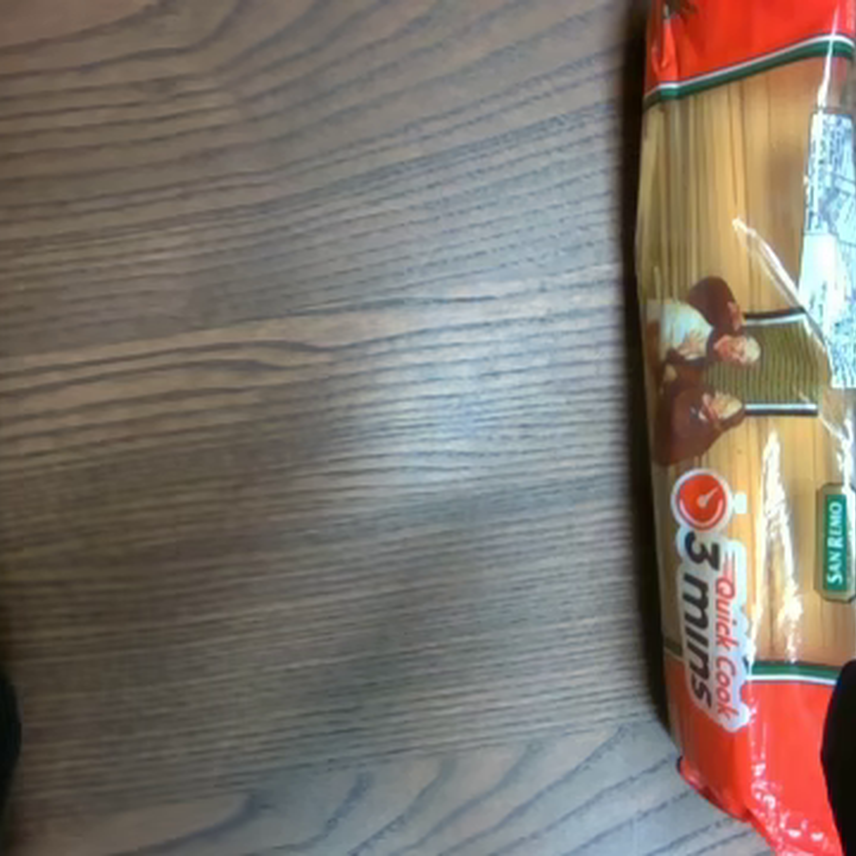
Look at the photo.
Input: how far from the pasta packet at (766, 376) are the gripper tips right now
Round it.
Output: Something like 17 centimeters.
